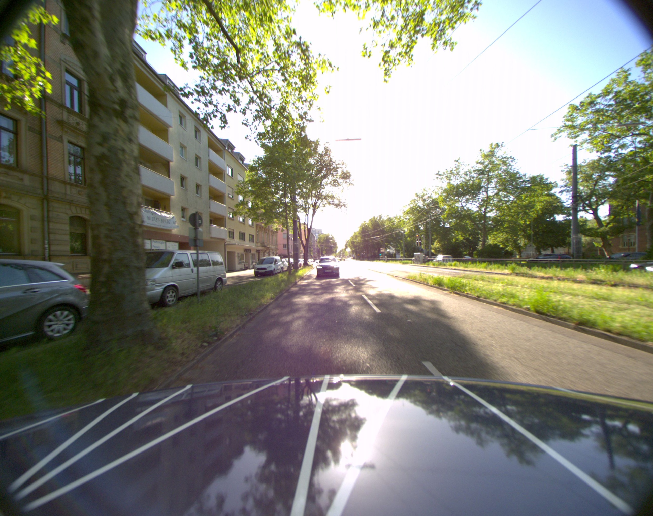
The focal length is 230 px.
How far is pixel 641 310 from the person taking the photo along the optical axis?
5.77 meters

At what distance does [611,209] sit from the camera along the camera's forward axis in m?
40.7

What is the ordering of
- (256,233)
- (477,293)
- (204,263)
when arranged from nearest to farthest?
(477,293), (204,263), (256,233)

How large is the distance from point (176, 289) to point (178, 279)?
34 centimetres

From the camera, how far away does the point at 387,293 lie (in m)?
10.1

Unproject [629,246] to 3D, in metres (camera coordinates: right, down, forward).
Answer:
(59.83, -2.75, 45.45)

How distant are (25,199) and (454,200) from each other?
45421 mm

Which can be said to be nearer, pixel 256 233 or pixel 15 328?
pixel 15 328

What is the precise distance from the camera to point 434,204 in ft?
158

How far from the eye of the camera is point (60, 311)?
4240mm

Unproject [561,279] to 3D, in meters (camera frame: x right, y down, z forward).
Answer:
(11.66, 0.95, 11.43)

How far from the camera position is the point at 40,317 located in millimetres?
3933

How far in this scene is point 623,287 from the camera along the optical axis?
351 inches

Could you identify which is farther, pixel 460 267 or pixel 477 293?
pixel 460 267

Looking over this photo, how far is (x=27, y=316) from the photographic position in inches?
148

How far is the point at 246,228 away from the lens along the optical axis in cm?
3510

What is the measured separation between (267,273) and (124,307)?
16419 mm

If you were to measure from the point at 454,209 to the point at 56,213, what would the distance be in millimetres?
43063

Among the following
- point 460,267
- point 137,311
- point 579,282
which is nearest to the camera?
point 137,311

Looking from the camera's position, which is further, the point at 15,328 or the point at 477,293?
the point at 477,293

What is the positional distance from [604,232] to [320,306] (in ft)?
186

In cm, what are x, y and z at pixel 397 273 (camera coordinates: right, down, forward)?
(595, 108, 1963)

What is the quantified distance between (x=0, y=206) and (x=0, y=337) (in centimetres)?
1048
